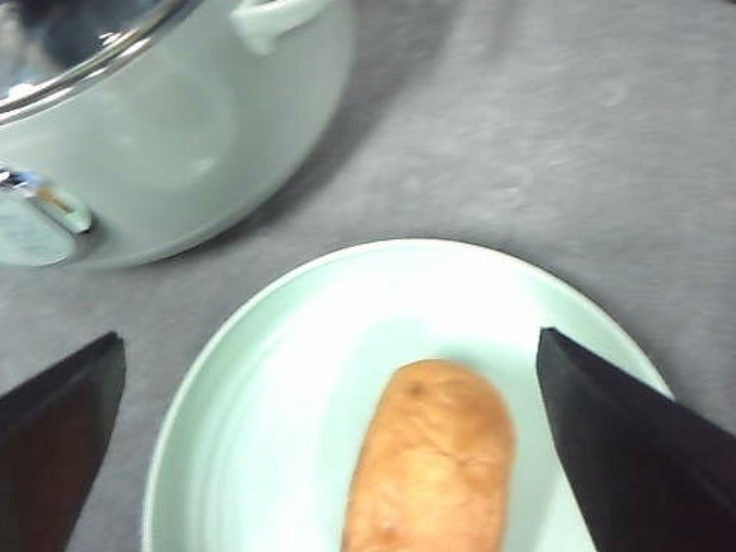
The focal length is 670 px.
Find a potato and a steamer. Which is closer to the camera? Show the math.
Potato: at (431, 464), depth ≈ 21.5 cm
Steamer: at (141, 120), depth ≈ 24.7 cm
Compare the depths: 21.5 < 24.7
Closer: potato
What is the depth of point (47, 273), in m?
0.359
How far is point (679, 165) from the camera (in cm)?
30.2
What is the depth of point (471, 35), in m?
0.366
